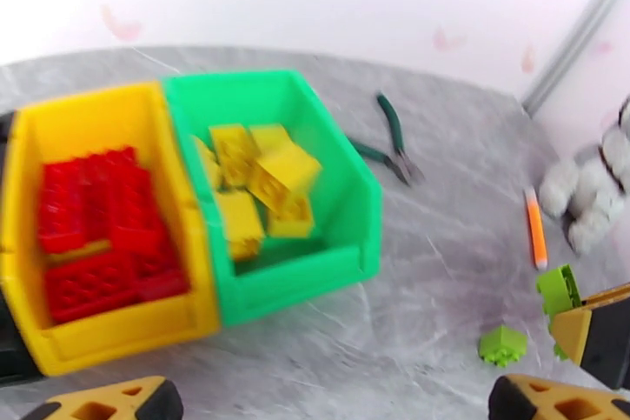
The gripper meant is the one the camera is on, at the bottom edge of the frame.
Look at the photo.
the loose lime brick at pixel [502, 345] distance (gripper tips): 228 millimeters
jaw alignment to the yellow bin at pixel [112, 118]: 171 millimeters to the left, 49 millimeters up
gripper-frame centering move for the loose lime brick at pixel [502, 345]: 135 millimeters to the right, 129 millimeters down
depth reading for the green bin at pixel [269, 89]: 290 millimeters
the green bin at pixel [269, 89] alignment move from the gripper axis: 59 millimeters to the left, 50 millimeters up
